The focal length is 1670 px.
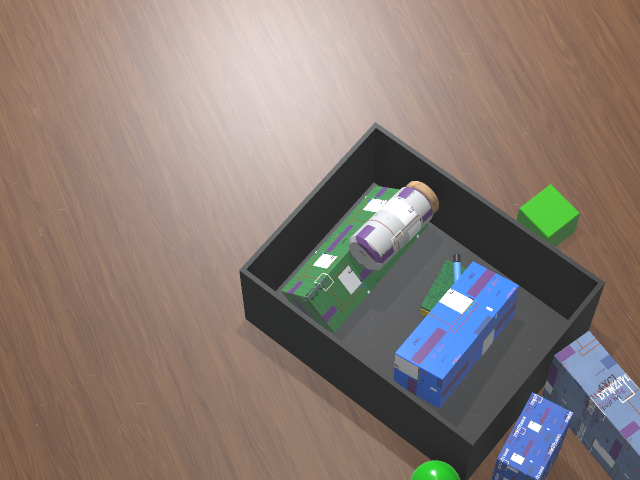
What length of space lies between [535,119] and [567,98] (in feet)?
0.209

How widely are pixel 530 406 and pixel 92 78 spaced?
0.898m

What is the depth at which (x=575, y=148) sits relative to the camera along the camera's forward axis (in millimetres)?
2556

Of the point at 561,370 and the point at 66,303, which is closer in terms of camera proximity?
the point at 561,370

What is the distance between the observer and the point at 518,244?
235.1 centimetres

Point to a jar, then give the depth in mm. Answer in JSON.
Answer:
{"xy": [393, 225], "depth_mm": 2331}

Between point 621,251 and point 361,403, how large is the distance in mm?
459

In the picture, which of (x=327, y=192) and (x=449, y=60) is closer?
(x=327, y=192)

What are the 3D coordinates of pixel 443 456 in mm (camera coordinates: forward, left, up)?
(2292, -170, -297)

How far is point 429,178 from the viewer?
93.97 inches

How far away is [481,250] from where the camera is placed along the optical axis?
96.51 inches

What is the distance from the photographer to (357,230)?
2.401 meters

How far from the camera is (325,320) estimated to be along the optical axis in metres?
2.362

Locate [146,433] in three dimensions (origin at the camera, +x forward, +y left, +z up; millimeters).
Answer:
(2364, 246, -274)

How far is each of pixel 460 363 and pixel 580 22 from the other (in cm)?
68.2

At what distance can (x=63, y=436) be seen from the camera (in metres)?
2.363

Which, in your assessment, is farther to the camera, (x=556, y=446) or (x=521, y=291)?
(x=521, y=291)

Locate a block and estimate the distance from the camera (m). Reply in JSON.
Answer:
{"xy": [549, 216], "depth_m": 2.436}

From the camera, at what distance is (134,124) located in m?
2.583
